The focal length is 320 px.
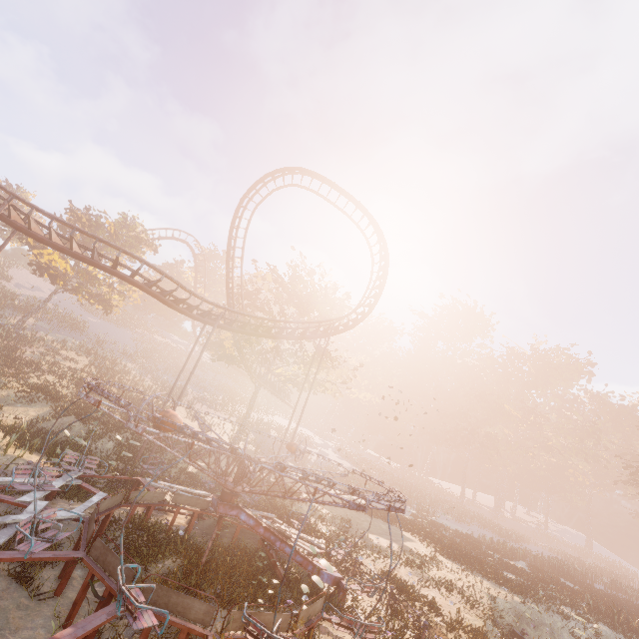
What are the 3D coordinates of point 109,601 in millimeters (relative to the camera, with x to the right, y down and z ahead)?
(-4181, 5611, 6355)

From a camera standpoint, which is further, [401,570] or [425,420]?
[425,420]

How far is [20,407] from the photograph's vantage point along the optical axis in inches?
755

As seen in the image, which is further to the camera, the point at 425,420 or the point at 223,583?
the point at 425,420

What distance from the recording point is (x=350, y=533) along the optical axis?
19.4 meters

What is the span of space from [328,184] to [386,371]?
45.2 meters

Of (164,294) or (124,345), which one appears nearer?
(164,294)

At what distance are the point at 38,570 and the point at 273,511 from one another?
9731 millimetres

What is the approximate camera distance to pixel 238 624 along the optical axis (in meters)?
6.38

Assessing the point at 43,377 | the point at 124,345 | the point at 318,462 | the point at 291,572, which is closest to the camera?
the point at 291,572

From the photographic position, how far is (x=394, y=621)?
9961 millimetres

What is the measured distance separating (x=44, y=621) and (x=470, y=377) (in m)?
66.6

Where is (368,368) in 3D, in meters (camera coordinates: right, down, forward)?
(9.58, 9.58, 61.91)

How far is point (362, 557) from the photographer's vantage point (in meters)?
15.3

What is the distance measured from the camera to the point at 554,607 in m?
17.1

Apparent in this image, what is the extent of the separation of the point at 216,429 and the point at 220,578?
26.1 meters

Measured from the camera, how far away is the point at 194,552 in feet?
32.8

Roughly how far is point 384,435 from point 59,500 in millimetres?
63876

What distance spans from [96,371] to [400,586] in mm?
33053

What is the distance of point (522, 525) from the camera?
228 feet

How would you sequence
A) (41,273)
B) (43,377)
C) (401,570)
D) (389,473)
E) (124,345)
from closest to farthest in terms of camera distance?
(401,570) < (43,377) < (41,273) < (124,345) < (389,473)

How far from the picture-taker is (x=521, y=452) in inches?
2144

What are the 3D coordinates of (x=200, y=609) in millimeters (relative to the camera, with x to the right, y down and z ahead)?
(-2330, 5663, 6238)
